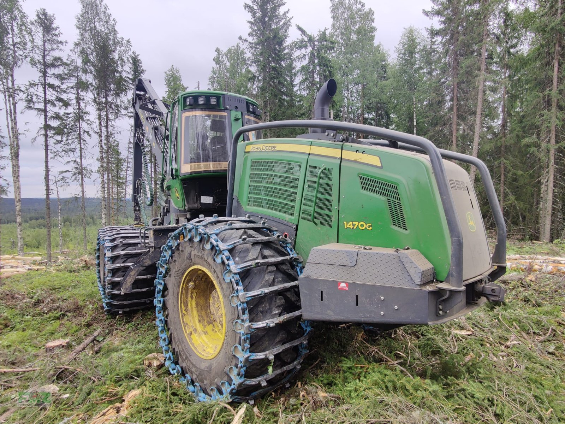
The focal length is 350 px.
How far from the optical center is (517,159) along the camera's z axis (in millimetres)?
20562

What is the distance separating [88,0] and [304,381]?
23.8 m

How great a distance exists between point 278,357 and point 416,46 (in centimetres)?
3214

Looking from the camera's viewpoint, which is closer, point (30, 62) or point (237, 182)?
point (237, 182)

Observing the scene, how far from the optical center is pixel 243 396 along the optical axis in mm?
2553

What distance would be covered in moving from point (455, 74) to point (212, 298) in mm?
21706

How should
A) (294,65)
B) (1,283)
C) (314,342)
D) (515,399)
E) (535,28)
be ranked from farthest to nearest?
(294,65) > (535,28) > (1,283) > (314,342) > (515,399)

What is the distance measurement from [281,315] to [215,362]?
0.68 m

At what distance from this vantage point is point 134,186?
766 cm

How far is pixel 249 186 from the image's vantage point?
3.74 m

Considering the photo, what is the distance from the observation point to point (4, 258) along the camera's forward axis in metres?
14.9

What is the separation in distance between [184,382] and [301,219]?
175cm

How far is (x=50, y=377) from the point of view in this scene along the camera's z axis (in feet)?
11.2

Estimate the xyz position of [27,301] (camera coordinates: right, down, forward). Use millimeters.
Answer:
(-4445, 1566, 6043)

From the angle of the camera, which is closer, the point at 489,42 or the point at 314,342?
the point at 314,342

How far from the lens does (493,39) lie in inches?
697

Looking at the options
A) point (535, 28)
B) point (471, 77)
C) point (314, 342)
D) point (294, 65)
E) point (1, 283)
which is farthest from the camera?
point (294, 65)

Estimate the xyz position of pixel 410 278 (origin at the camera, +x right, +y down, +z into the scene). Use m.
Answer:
(0.84, 0.44, 2.28)

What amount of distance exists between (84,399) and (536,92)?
20632 millimetres

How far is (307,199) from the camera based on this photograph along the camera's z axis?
3.09 metres

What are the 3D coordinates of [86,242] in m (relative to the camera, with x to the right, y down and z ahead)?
(-12.58, 1.96, 22.25)

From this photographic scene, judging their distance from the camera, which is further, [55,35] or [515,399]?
[55,35]

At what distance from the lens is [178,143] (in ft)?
16.3
